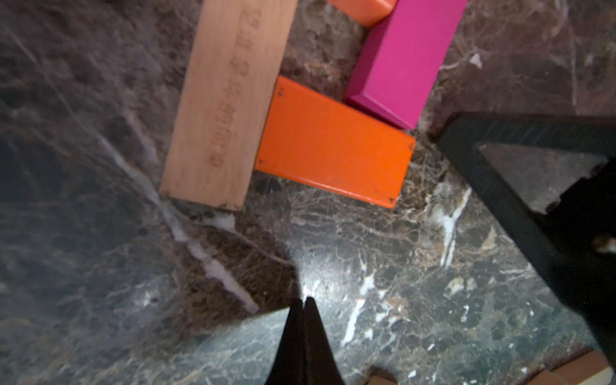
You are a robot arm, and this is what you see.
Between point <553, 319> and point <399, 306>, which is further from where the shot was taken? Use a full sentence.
Of point <399, 306> and point <553, 319>, the more distant from the viewpoint is point <553, 319>.
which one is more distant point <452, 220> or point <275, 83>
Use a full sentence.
Of point <452, 220> and point <275, 83>, the one sitting further away is point <452, 220>.
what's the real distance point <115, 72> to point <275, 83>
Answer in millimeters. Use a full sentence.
The distance separating point <115, 72> and point <275, 83> is roughly 49 mm.
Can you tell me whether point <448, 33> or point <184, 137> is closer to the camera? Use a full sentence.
Between point <448, 33> and point <184, 137>, the one that comes first in depth is point <184, 137>.
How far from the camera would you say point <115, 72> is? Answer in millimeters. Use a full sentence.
Point <115, 72> is at a depth of 67 mm.
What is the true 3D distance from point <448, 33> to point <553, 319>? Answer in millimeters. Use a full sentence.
A straight line from point <448, 33> to point <553, 319> would be 248 mm long.
